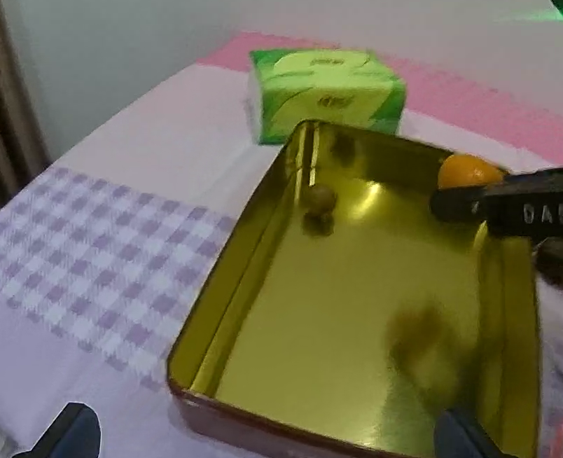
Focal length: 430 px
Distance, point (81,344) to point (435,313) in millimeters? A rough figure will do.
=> 221 millimeters
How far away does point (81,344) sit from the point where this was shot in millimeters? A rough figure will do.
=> 233 millimeters
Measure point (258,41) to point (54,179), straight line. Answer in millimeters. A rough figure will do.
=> 379 millimeters
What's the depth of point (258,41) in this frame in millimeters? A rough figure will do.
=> 598 millimeters
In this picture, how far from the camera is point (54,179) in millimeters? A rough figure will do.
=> 350 millimeters
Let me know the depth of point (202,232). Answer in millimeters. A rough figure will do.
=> 304 millimeters
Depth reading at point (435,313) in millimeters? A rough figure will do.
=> 258 millimeters
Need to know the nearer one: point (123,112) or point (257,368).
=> point (257,368)
